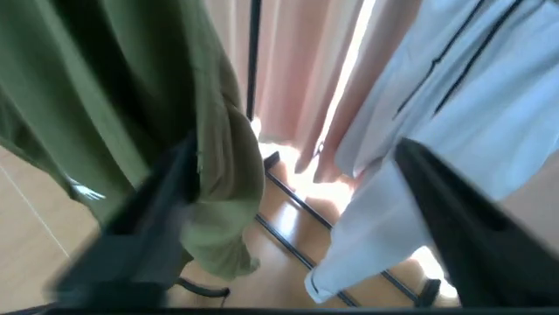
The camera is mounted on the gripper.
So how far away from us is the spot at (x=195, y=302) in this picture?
About 87.3 cm.
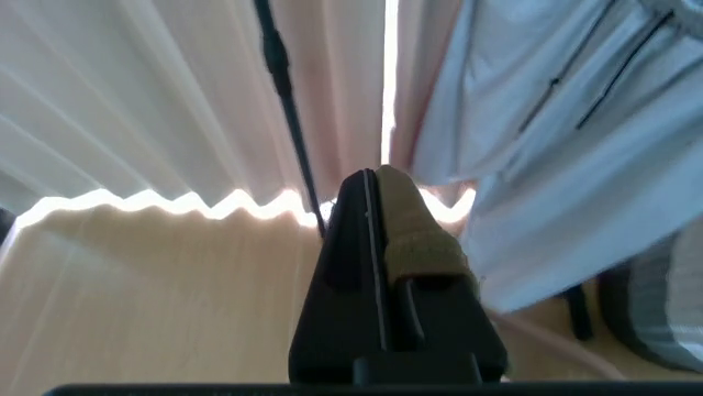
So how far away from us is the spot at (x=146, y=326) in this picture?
About 114.7 cm.
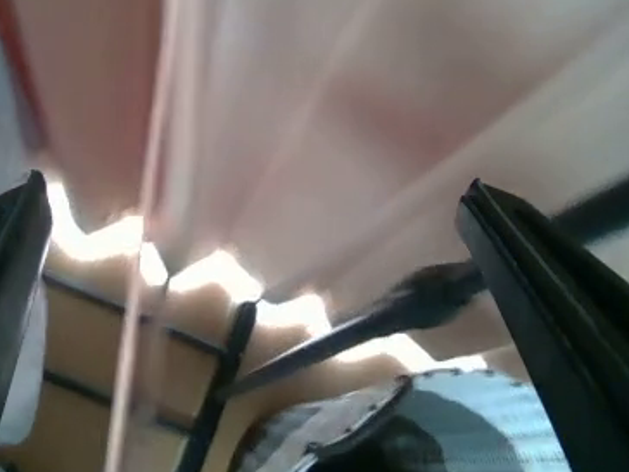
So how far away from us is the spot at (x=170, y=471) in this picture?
About 95.7 cm.
